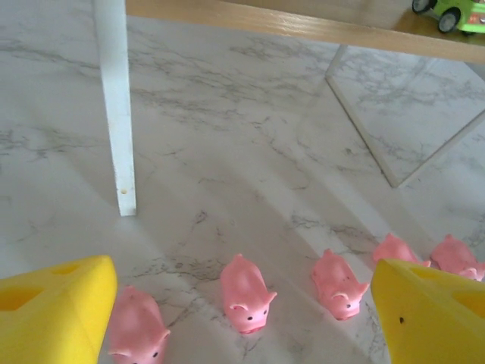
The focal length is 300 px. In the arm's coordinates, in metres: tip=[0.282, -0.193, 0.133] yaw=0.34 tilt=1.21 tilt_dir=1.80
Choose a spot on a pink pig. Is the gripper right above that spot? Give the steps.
Pink pig: pixel (246, 297)
Where the gripper would land: (191, 343)
Gap right in the picture ~ 0.029 m
Gap up in the picture ~ 0.025 m
Picture right, in the arm's axes = (cos(yaw), sin(yaw)) = (cos(0.34), sin(0.34)) = (0.943, 0.333)
Picture up, in the arm's axes = (-sin(yaw), cos(yaw)) = (-0.333, 0.943)
Move = gap right * picture right + gap up * picture up = 0.029 * (0.943, 0.333) + 0.025 * (-0.333, 0.943) = (0.019, 0.033) m
Goal = tip + move = (0.282, -0.193) + (0.019, 0.033) = (0.301, -0.160) m
Length of the move = sqrt(0.019**2 + 0.033**2) = 0.038 m
Lined up (within 0.02 m)? 0.038 >= 0.02, so no
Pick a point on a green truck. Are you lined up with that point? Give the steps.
Green truck: pixel (464, 15)
Where the gripper would land: (191, 343)
Gap right in the picture ~ 0.113 m
Gap up in the picture ~ 0.143 m
Picture right, in the arm's axes = (cos(yaw), sin(yaw)) = (cos(0.34), sin(0.34)) = (0.943, 0.333)
Picture up, in the arm's axes = (-sin(yaw), cos(yaw)) = (-0.333, 0.943)
Move = gap right * picture right + gap up * picture up = 0.113 * (0.943, 0.333) + 0.143 * (-0.333, 0.943) = (0.059, 0.172) m
Goal = tip + move = (0.282, -0.193) + (0.059, 0.172) = (0.341, -0.021) m
Length of the move = sqrt(0.059**2 + 0.172**2) = 0.182 m
Lined up (within 0.02 m)? 0.182 >= 0.02, so no
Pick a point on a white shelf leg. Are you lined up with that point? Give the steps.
White shelf leg: pixel (110, 13)
Where the gripper would land: (191, 343)
Gap right in the picture ~ -0.063 m
Gap up in the picture ~ 0.084 m
Picture right, in the arm's axes = (cos(yaw), sin(yaw)) = (cos(0.34), sin(0.34)) = (0.943, 0.333)
Picture up, in the arm's axes = (-sin(yaw), cos(yaw)) = (-0.333, 0.943)
Move = gap right * picture right + gap up * picture up = -0.063 * (0.943, 0.333) + 0.084 * (-0.333, 0.943) = (-0.087, 0.058) m
Goal = tip + move = (0.282, -0.193) + (-0.087, 0.058) = (0.195, -0.135) m
Length of the move = sqrt((-0.087)**2 + 0.058**2) = 0.105 m
Lined up (within 0.02 m)? 0.105 >= 0.02, so no
